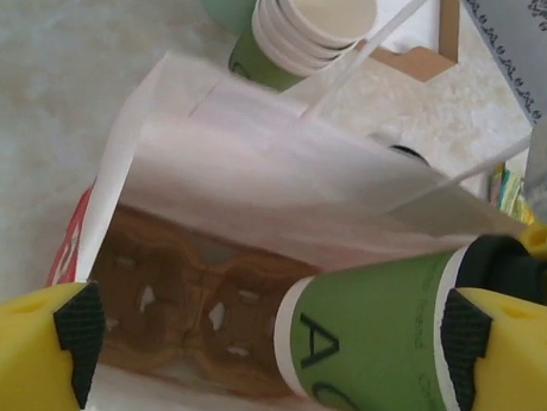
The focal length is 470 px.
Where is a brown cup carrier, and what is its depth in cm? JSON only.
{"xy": [176, 288], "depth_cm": 37.3}
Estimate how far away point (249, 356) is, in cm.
37.9
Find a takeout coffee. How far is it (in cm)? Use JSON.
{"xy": [366, 336], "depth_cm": 19.1}
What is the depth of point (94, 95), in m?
0.419
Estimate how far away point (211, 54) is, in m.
0.485
